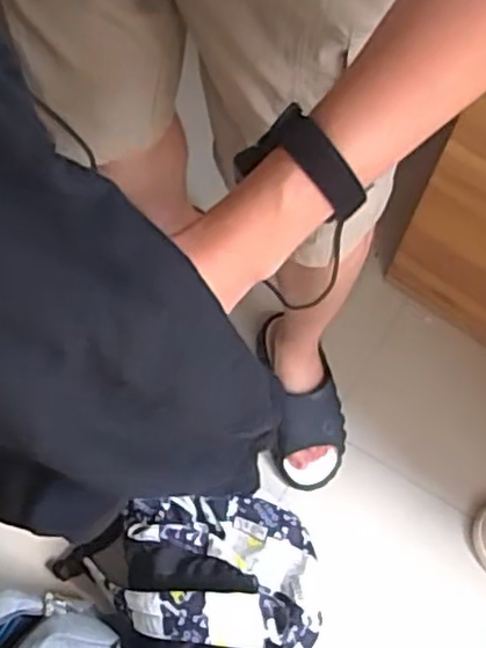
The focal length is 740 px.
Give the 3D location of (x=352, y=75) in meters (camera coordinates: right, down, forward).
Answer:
(0.059, -0.129, 0.431)

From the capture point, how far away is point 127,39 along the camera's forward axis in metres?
0.667

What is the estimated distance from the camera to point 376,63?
0.419m

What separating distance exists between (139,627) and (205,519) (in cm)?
19.1

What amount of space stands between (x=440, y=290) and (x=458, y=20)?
84.3 centimetres

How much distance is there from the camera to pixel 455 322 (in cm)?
124.2

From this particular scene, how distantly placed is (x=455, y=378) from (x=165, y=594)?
607mm

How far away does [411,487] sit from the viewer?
47.53 inches

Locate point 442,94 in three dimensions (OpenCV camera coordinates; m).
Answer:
(0.104, -0.115, 0.414)

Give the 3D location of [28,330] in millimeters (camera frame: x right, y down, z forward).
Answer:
(-64, 3, 223)

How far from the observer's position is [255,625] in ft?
2.856

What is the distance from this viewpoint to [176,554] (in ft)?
3.117

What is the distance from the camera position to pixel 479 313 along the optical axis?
1176mm

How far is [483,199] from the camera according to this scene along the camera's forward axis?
0.985m

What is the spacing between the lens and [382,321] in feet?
4.241

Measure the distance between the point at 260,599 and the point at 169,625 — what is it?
0.122 m
